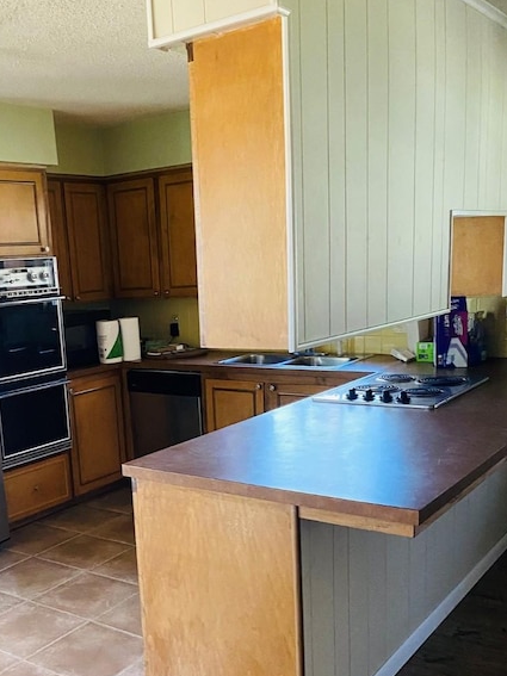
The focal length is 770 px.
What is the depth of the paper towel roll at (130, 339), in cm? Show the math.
Endpoints: (128, 317), (133, 362)
Physical size: about 30.2 cm
Apparent size = sqrt((133 - 128)^2 + (362 - 317)^2) = 45 px
Distance from the camera = focal length * physical size / apparent size = 770 * 30.2 / 45 = 516.8 cm
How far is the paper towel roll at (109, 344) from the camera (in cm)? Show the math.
Endpoints: (105, 320), (112, 364)
Physical size: about 29.3 cm
Apparent size = sqrt((112 - 105)^2 + (364 - 320)^2) = 45 px
Distance from the camera = focal length * physical size / apparent size = 770 * 29.3 / 45 = 501.4 cm
